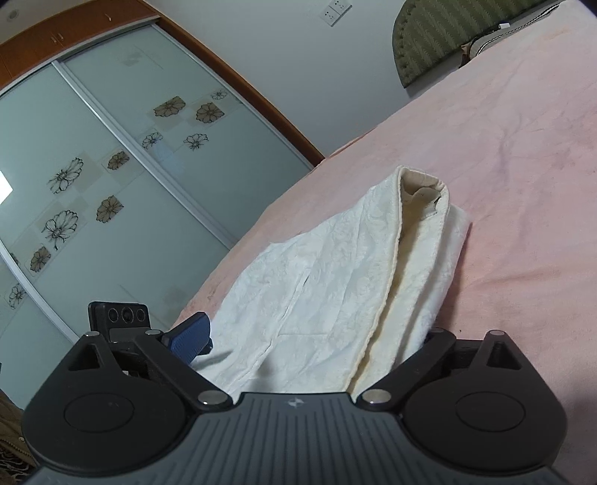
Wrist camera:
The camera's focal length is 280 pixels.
Query: Range to pixel column 348, row 38, in millimeters?
Result: I'd say 1145 millimetres.
Query: Which has the lower depth value, pixel column 229, row 153 or pixel column 382, row 439?
Result: pixel column 382, row 439
Query: Who is nearer to the camera, pixel column 453, row 135 or pixel column 449, row 257?
Result: Pixel column 449, row 257 sits closer.
Query: camera to pixel column 293, row 476 distance pls
Report lengths in millimeters.
Result: It's about 36 millimetres away.
